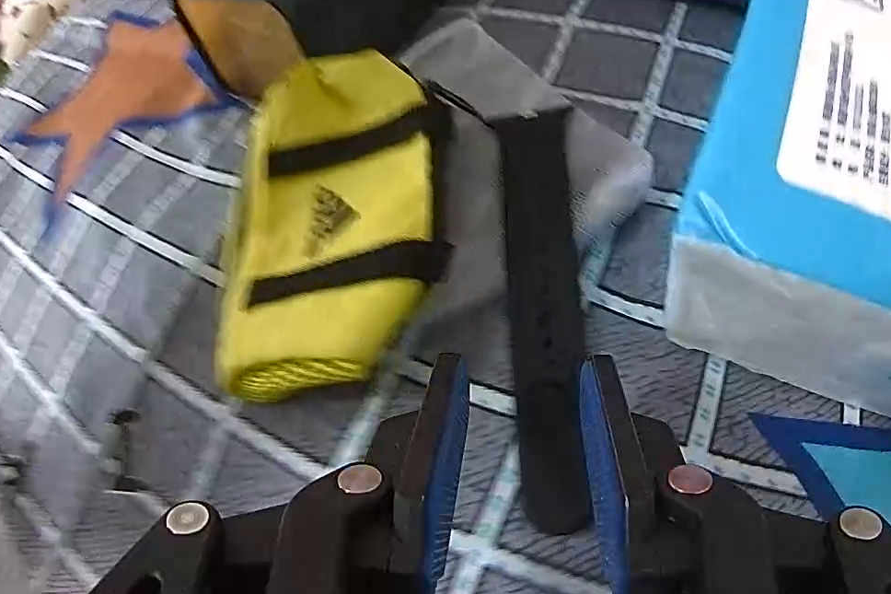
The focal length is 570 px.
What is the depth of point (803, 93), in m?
0.122
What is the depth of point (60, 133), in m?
0.245
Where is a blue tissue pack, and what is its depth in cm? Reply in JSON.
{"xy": [863, 172], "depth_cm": 10.8}
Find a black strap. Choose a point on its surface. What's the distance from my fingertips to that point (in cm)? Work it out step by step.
Where the fingertips would meet: pixel (529, 383), depth ≈ 12.9 cm
Black strap: pixel (545, 282), depth ≈ 16.1 cm
Ahead = object depth − fingertip depth = 16.1 − 12.9 = 3.2 cm
Right of the fingertips ≈ 0.5 cm
Down from the fingertips ≈ -2.1 cm
Distance = √(ahead² + right² + down²) = √(3.2² + 0.5² + (-2.1)²) = 3.9 cm
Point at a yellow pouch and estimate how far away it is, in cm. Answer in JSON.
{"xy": [328, 227], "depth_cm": 16.1}
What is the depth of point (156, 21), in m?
0.289
